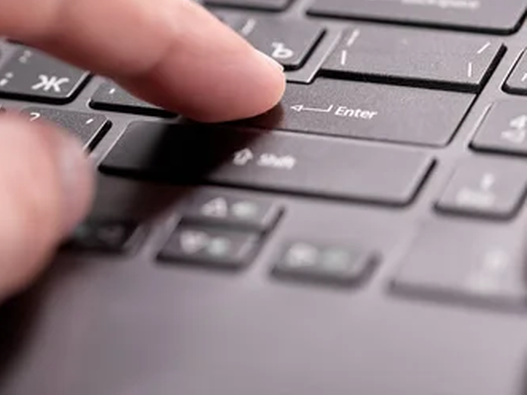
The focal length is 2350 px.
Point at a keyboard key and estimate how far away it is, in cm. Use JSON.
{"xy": [269, 163], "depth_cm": 37.5}
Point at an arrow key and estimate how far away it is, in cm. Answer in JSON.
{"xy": [231, 212], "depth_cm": 36.0}
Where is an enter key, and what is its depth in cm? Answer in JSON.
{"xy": [370, 112], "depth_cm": 38.8}
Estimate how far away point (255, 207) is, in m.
0.36
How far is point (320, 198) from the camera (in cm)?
36.2
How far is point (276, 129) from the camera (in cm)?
38.6
